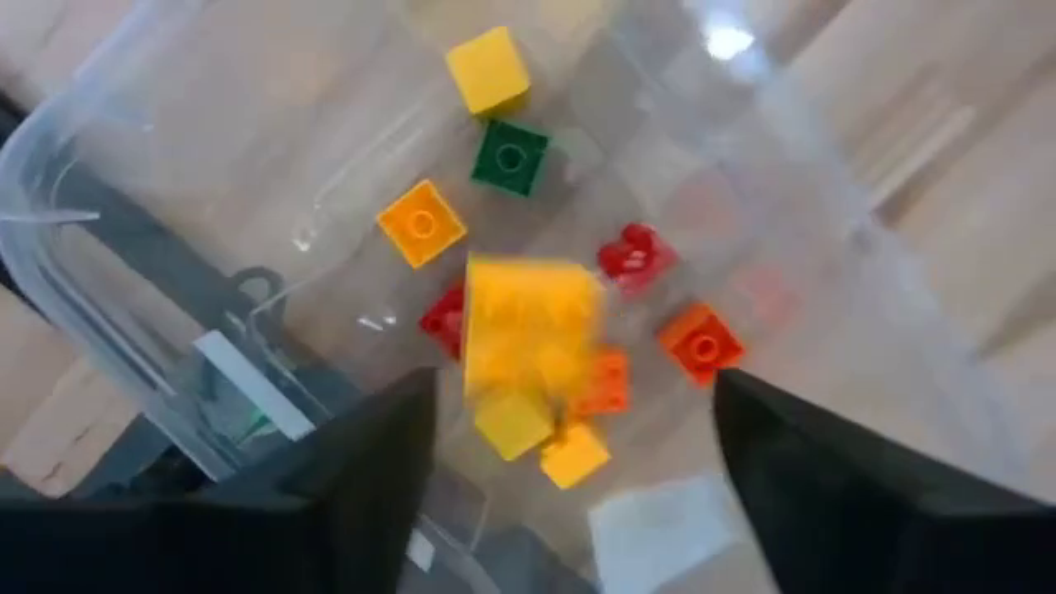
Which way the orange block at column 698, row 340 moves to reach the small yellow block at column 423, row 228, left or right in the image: left.
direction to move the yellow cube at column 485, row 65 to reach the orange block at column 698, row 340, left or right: right
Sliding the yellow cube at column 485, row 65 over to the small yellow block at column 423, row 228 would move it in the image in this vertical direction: down.
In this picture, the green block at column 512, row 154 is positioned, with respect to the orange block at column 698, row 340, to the left.
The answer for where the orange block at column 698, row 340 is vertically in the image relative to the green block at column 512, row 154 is down.
